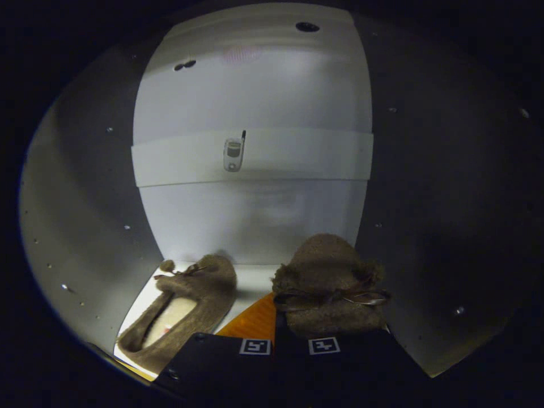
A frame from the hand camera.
The real-world distance between pixel (361, 236) and the pale shelf floor @ (253, 280) is approximately 17.8 centimeters.
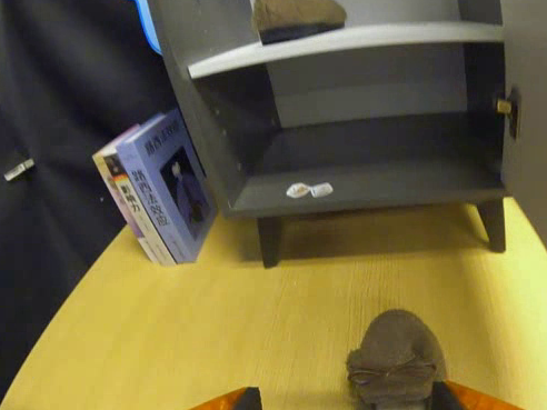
The real-world distance between pixel (302, 3) and the shoe cabinet @ (409, 35) is approximately 11.2 centimeters.
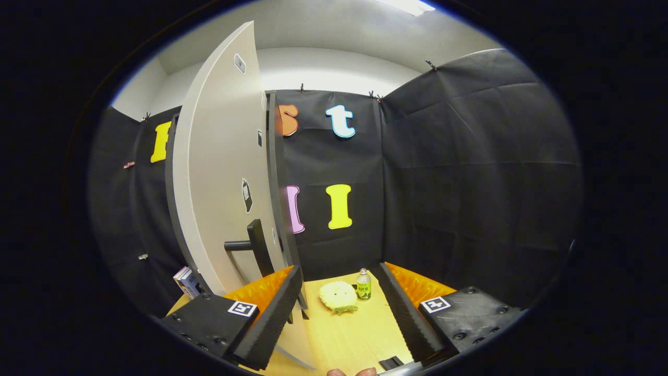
The real-world distance between the small green bottle @ (364, 284) and the fluffy yellow shoe @ (338, 296) is approximately 11.6 centimeters.
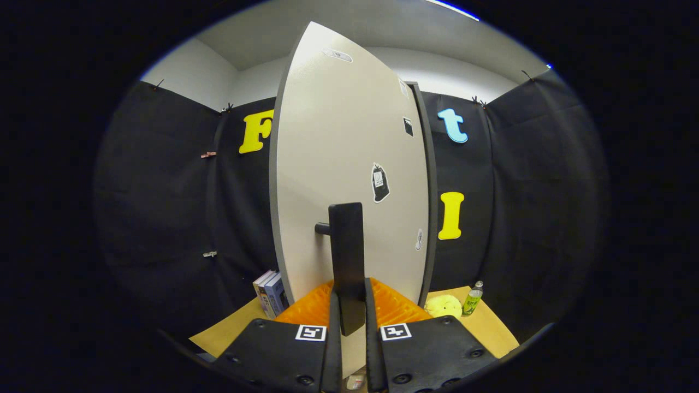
The real-world distance between pixel (491, 124) and pixel (465, 166) is approximately 45.5 centimeters.
